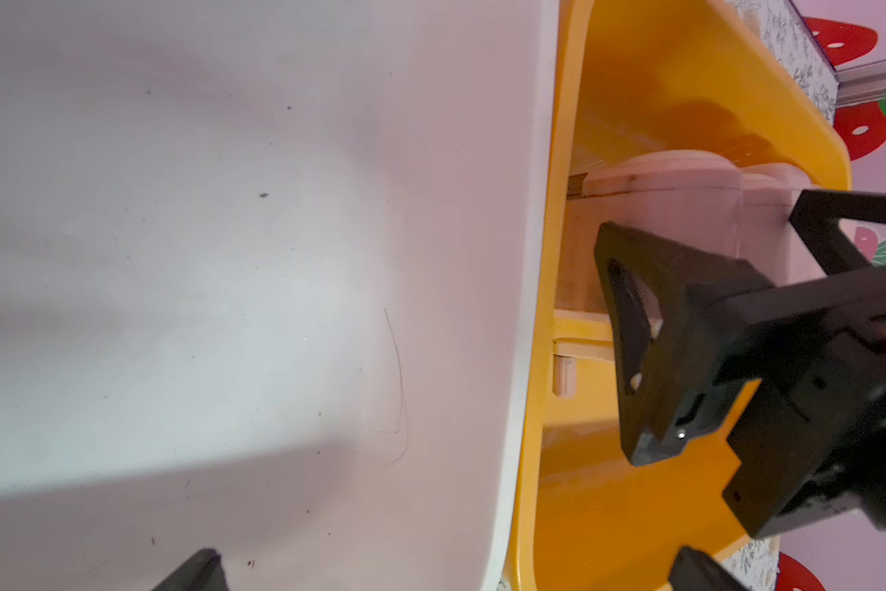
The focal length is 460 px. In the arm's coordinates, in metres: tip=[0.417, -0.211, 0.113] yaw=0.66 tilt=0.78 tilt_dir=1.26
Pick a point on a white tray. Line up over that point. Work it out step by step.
White tray: pixel (167, 162)
Going straight down, the gripper lands at: (290, 438)
Offset right in the image ≈ -0.036 m
Offset up in the image ≈ 0.087 m
Image right, in the arm's axes = (cos(yaw), sin(yaw)) = (cos(0.66), sin(0.66)) = (0.790, 0.613)
Image up, in the arm's axes = (-sin(yaw), cos(yaw)) = (-0.613, 0.790)
Move = offset right · image right + offset up · image up = -0.036 · (0.790, 0.613) + 0.087 · (-0.613, 0.790) = (-0.082, 0.047) m
New position = tip + move = (0.417, -0.211) + (-0.082, 0.047) = (0.335, -0.164) m
Length of the move = √((-0.082)² + 0.047²) = 0.095 m
Lined up already (within 0.02 m)? 0.095 ≥ 0.02, so no
